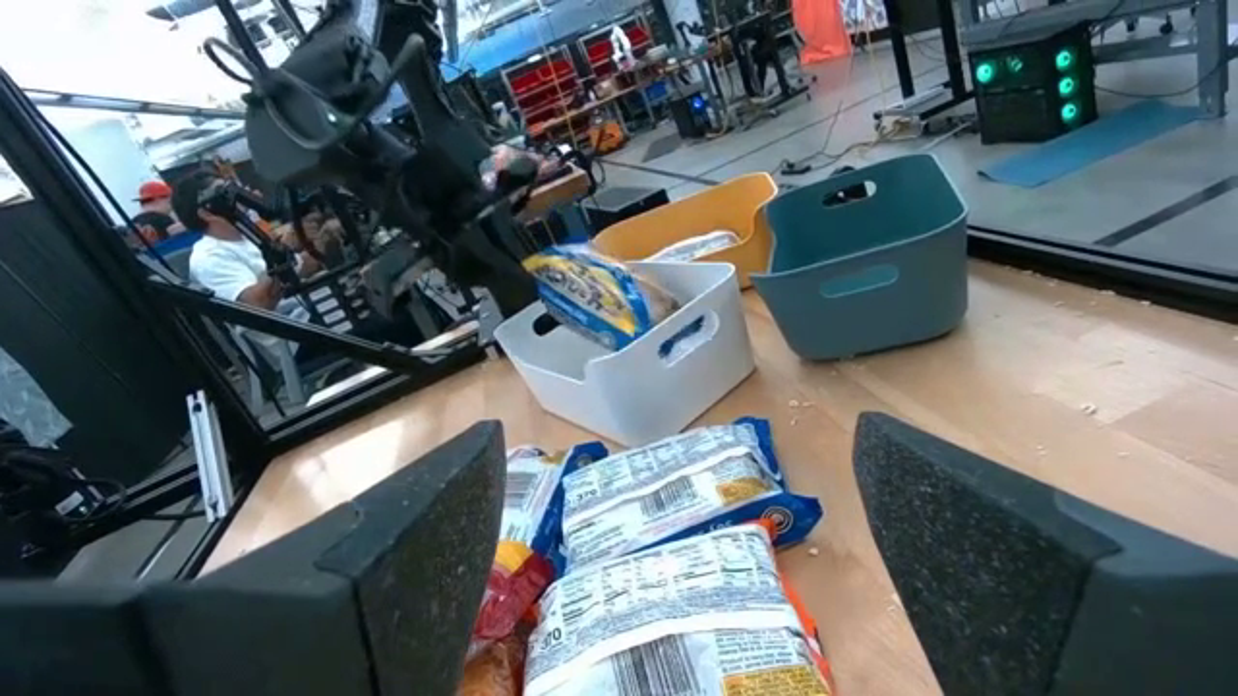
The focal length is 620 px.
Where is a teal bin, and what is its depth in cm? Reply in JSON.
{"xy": [861, 287], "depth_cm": 40.3}
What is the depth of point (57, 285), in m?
2.716
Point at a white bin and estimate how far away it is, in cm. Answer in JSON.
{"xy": [629, 393], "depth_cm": 42.4}
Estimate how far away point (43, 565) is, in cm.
73.8
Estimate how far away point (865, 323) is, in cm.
41.9
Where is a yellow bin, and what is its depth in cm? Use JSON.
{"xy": [724, 209], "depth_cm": 69.4}
